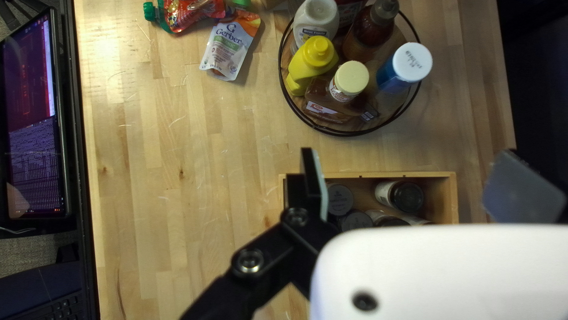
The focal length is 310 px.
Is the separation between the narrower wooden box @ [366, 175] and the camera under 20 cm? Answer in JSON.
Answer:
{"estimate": false}
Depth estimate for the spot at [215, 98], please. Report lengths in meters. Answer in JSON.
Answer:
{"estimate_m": 0.553}
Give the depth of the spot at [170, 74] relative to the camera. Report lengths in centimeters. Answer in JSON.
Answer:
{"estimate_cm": 55.3}
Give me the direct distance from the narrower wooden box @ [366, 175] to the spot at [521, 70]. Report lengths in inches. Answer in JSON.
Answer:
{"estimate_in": 21.8}
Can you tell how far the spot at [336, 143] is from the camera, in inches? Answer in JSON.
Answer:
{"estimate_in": 21.8}
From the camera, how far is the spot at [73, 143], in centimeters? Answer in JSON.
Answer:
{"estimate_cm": 54.3}
